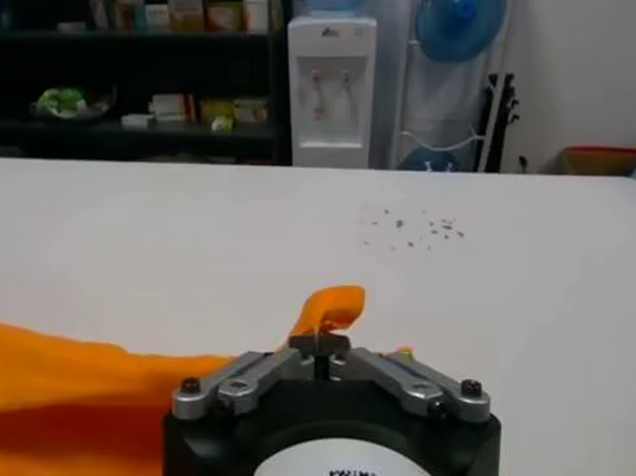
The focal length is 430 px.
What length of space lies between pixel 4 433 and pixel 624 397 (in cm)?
42.4

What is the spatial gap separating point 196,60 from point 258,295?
1.722 metres

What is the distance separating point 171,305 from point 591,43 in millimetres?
1881

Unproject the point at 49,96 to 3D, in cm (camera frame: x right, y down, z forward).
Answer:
(-115.4, -60.9, 178.0)

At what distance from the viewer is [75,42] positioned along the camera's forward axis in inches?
73.13

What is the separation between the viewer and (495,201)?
561mm

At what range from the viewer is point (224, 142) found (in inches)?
76.84

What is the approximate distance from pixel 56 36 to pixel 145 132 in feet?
1.563

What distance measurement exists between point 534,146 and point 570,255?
63.27 inches

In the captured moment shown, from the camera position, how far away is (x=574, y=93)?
5.739 ft

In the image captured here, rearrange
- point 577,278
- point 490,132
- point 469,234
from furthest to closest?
point 490,132 > point 469,234 > point 577,278

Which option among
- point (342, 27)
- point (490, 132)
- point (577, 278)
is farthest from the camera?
point (490, 132)

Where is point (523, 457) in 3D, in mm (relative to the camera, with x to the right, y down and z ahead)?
(132, 142, 280)

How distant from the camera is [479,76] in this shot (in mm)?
1758

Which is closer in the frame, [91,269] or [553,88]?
[91,269]

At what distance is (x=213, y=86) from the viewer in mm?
1897

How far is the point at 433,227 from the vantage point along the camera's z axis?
0.512 metres

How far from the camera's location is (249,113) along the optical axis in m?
1.817

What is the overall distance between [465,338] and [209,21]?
170.2 centimetres

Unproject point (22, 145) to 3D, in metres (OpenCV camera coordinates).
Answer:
(-1.505, -0.471, 2.098)

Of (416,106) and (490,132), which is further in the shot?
(416,106)

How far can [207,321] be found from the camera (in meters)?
0.379

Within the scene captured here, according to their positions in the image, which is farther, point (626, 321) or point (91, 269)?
point (91, 269)
